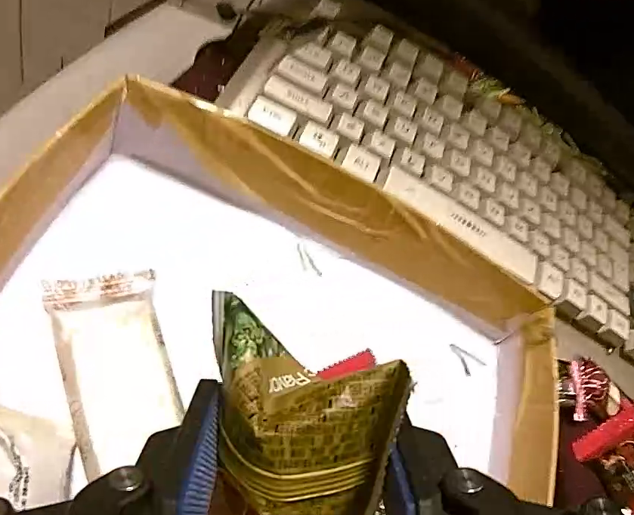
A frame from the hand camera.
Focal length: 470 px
Prompt: Find the gold-and-green snack packet and give the pixel.
Response: [326, 435]

Prompt: At which pixel can you see the gold-rimmed box, and how far away, in cm?
Response: [322, 180], 19.5 centimetres

